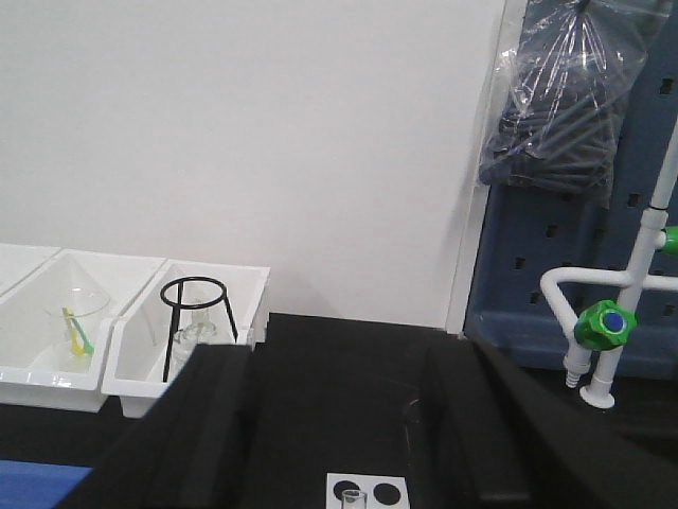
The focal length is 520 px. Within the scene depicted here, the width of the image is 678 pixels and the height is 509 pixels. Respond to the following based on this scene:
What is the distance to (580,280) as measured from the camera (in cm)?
64.6

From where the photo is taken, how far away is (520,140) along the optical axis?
66.2 cm

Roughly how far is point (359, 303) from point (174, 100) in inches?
16.65

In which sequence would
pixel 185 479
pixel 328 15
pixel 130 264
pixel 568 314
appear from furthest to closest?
1. pixel 130 264
2. pixel 328 15
3. pixel 568 314
4. pixel 185 479

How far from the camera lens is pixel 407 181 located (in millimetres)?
782

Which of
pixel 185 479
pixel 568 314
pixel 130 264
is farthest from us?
pixel 130 264

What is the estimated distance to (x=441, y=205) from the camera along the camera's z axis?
2.604 ft

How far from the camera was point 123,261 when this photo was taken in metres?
0.784

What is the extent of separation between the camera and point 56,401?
2.048 feet

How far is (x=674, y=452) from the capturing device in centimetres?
65.5

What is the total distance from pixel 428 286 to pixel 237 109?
1.320ft

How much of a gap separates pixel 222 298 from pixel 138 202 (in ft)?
0.864

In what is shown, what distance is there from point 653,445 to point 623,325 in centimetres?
30.0

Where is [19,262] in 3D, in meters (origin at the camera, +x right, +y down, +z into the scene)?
(-0.477, 0.034, 0.795)

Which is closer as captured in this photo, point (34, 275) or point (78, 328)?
point (78, 328)

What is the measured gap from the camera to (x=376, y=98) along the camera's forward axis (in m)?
0.739

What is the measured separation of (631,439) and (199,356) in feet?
2.370

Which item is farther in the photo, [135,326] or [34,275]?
[34,275]

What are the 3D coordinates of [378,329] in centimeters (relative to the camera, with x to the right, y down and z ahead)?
(6.8, 14.6, 85.3)

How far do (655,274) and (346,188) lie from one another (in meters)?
0.474

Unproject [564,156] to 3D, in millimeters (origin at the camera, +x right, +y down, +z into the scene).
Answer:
(287, -105, 665)

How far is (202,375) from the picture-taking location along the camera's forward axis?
101 mm

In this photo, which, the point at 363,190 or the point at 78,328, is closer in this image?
the point at 78,328
